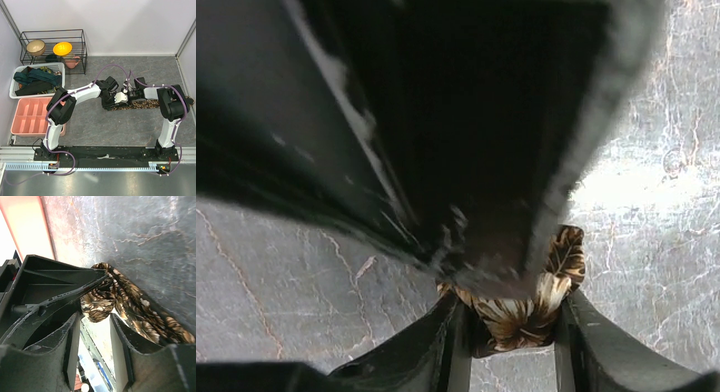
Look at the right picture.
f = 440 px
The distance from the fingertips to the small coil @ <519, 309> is 1.2in.
